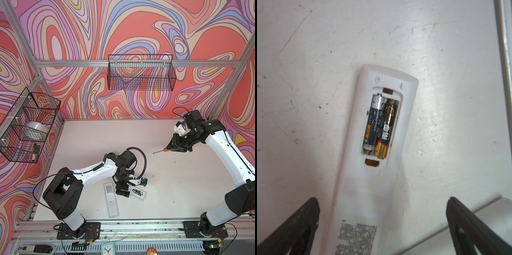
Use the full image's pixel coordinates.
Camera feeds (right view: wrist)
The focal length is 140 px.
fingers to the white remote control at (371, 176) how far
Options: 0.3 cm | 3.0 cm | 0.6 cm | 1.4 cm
3.0 cm
